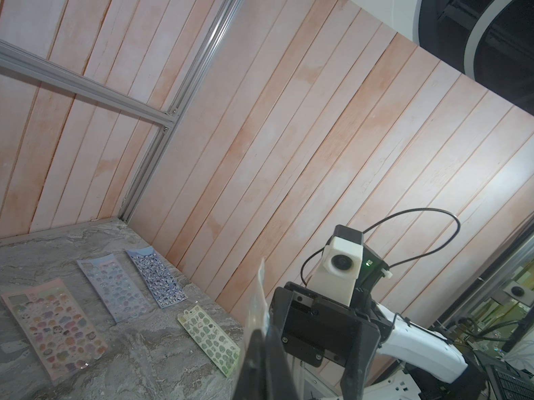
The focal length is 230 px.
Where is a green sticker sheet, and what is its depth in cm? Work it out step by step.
Pixel: (206, 332)
Edges: (201, 347), (222, 329)
Apparent size = sqrt((222 - 201)^2 + (347 - 329)^2) = 28 px
Physical size: about 7.6 cm
Distance from the camera = focal length * physical size / apparent size = 230 * 7.6 / 28 = 62.4 cm
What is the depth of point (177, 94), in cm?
72.5
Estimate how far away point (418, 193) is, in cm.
65.3
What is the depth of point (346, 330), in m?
0.24
